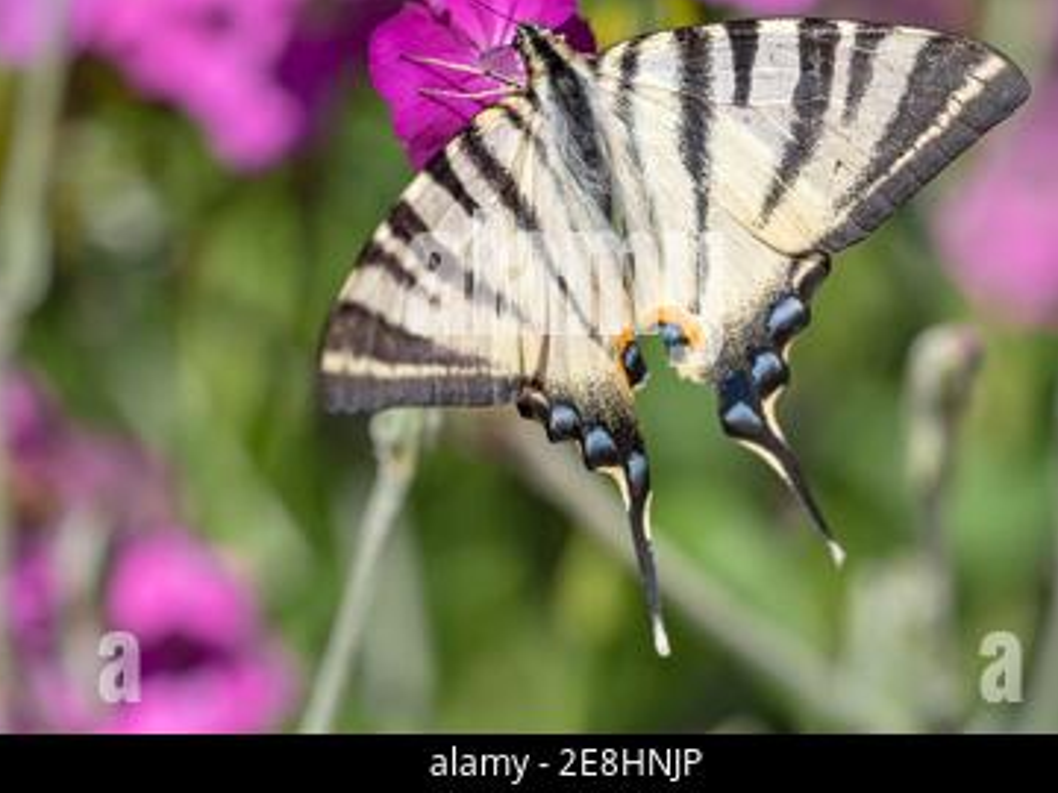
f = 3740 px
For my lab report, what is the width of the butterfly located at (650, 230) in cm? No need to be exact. 6 cm.
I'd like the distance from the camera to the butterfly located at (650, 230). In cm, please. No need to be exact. 32 cm.
